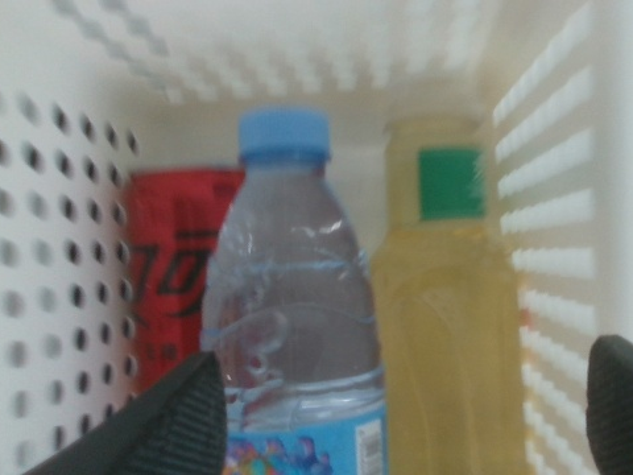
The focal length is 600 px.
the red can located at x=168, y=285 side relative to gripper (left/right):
left
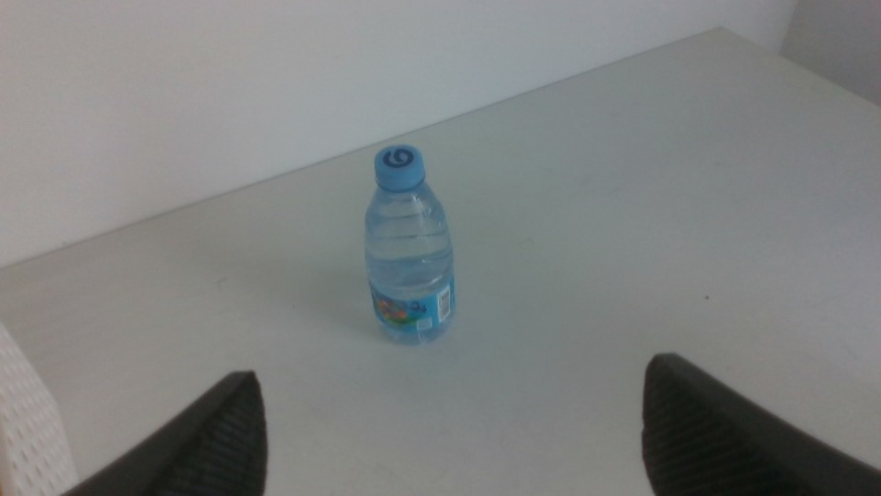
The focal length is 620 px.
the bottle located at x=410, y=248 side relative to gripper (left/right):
left
